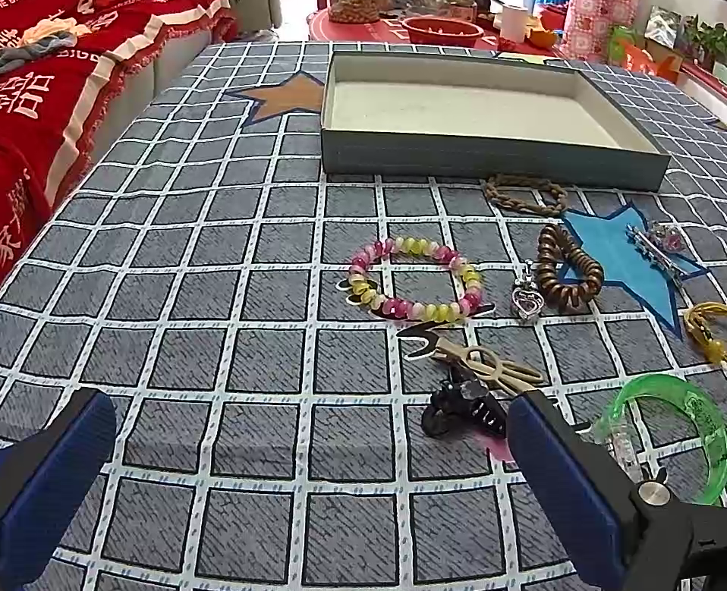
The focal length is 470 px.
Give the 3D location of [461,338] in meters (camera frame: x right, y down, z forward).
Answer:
(0.048, 0.022, 0.227)

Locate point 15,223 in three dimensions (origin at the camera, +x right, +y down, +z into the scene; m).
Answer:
(-0.661, -0.127, 0.707)

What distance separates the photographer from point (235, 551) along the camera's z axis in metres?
0.149

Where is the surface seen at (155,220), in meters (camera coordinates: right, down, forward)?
(-0.141, -0.050, 0.293)

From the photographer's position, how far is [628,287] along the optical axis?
0.844 feet

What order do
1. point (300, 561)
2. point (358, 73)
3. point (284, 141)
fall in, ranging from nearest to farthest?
point (300, 561) < point (284, 141) < point (358, 73)

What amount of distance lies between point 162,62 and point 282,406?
1.650 metres

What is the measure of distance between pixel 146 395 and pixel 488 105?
0.405 m

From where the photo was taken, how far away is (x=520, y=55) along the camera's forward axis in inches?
23.65

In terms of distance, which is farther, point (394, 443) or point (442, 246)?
point (442, 246)

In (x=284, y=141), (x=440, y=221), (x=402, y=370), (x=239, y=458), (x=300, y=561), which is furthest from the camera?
(x=284, y=141)

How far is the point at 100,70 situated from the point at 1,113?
14.06 inches

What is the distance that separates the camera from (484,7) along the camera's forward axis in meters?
1.228

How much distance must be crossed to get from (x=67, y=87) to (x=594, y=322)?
1172 millimetres

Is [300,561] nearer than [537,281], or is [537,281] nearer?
[300,561]

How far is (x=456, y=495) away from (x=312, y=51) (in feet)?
1.891

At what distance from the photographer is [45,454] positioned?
0.234ft

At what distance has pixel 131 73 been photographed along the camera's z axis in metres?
1.126

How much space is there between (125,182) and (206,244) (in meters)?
0.120

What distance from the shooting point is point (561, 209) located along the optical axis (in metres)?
0.303

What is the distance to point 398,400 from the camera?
20.2cm

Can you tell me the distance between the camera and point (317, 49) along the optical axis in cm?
57.2

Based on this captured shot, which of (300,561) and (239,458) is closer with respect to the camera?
(300,561)
